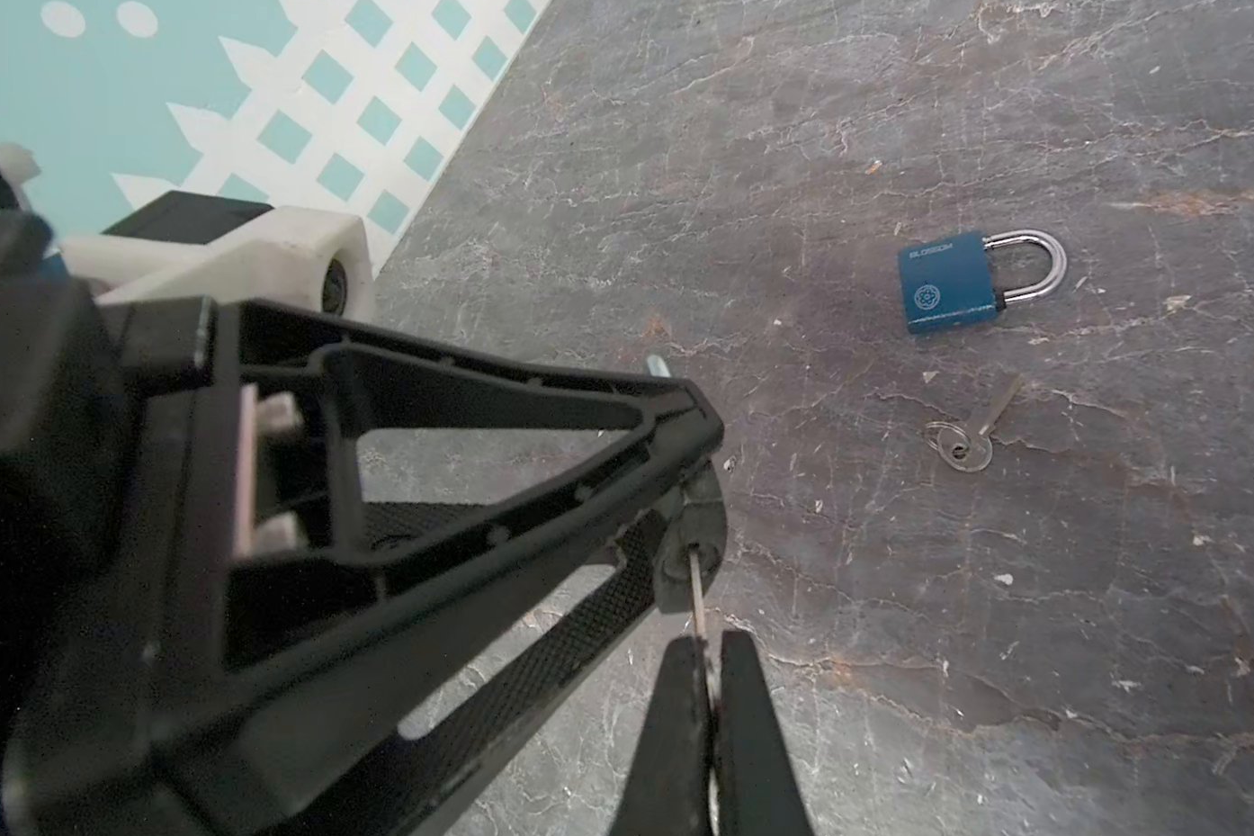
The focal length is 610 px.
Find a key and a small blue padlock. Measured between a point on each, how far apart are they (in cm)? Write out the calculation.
Key: pixel (964, 445), depth ≈ 23.0 cm
Small blue padlock: pixel (953, 296), depth ≈ 24.5 cm
Offset in the image plane ≈ 5.4 cm
Depth offset = 24.5 - 23.0 = 1.5 cm
Distance = √(offset in the image plane² + depth offset²) = √(5.4² + 1.5²) = 5.6 cm
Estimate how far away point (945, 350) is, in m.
0.252
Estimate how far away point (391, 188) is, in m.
0.579
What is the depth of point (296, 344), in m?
0.097
